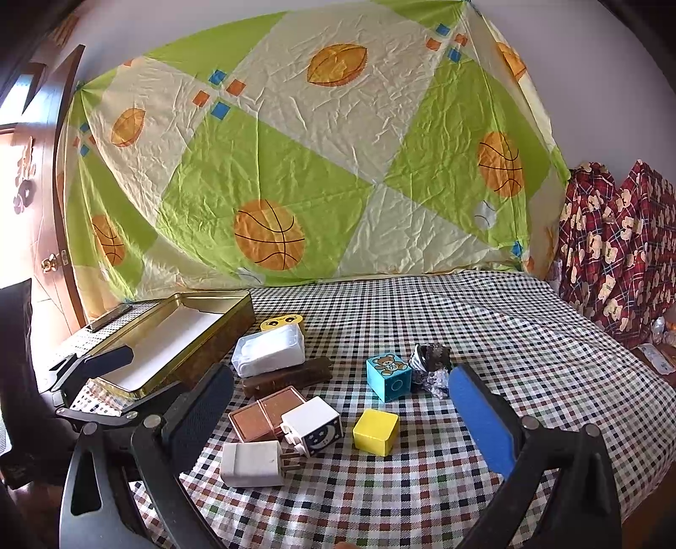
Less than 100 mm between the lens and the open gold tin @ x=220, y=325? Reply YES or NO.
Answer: NO
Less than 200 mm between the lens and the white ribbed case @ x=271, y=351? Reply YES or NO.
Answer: NO
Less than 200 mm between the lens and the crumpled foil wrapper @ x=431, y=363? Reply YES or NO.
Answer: NO
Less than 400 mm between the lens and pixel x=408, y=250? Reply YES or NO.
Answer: NO
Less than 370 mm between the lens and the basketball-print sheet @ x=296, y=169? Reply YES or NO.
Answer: NO
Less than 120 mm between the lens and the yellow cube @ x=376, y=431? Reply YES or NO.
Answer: NO
